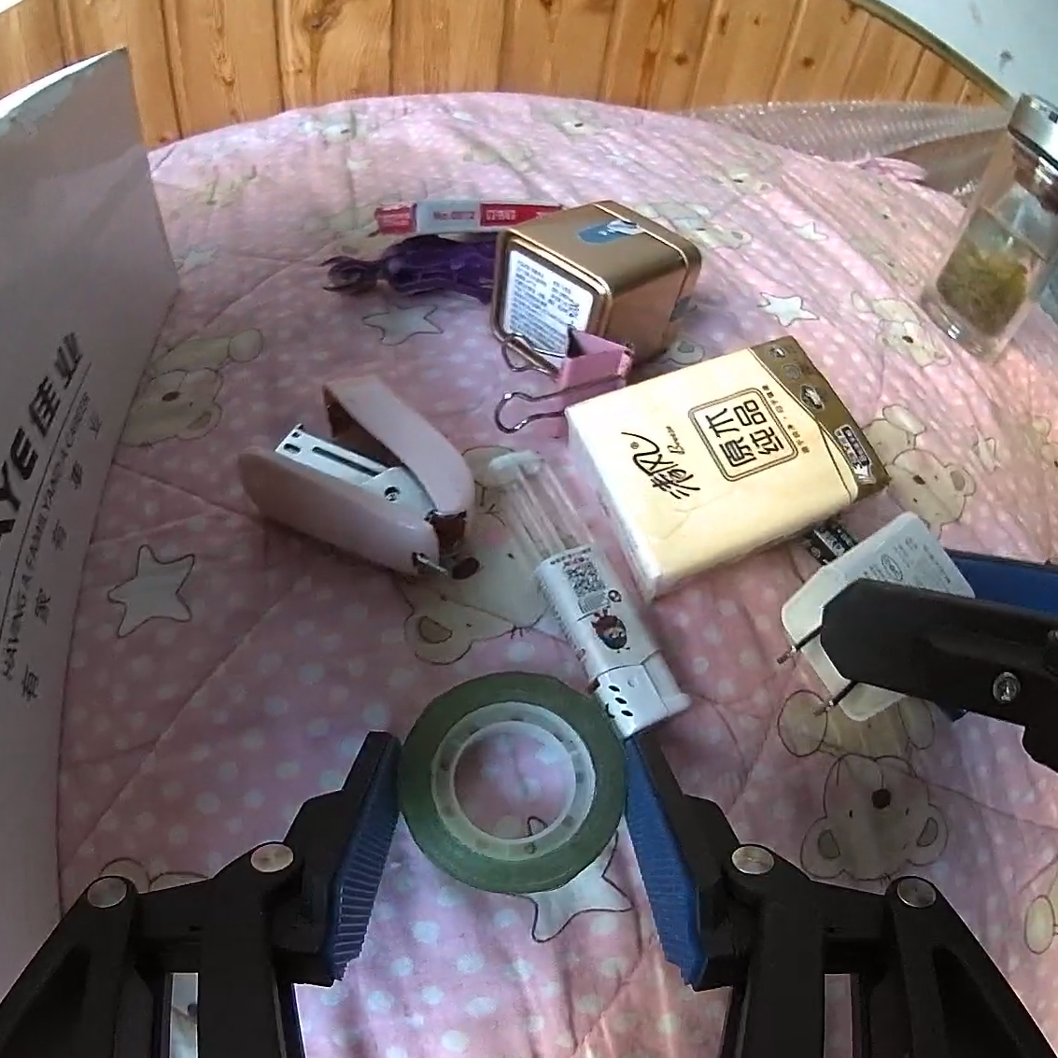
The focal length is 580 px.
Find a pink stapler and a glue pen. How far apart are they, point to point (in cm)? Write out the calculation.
Pink stapler: pixel (387, 492), depth ~ 13.4 cm
Glue pen: pixel (631, 682), depth ~ 12.6 cm
Difference in the image plane ~ 7.2 cm
Depth difference = 13.4 - 12.6 = 0.8 cm
Total distance = sqrt(difference in the image plane**2 + depth difference**2) = sqrt(7.2**2 + 0.8**2) = 7.2 cm
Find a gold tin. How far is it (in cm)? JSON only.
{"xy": [599, 269], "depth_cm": 14.4}
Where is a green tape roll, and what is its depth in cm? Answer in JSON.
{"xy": [496, 703], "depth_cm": 12.2}
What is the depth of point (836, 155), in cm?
41.2
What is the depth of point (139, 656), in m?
0.13
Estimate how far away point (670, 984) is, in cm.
10.3
